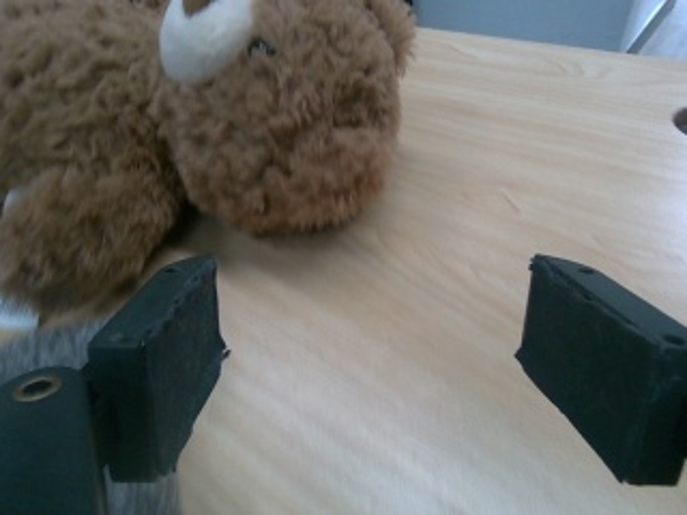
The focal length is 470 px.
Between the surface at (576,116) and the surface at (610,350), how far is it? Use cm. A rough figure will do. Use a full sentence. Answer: Measured point to point, the surface at (610,350) and the surface at (576,116) are 28 centimetres apart.
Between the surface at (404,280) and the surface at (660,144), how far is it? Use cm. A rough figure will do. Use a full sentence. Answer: Measured point to point, the surface at (660,144) and the surface at (404,280) are 18 centimetres apart.
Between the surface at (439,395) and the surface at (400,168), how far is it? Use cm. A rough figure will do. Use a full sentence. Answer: Measured point to point, the surface at (400,168) and the surface at (439,395) are 15 centimetres apart.
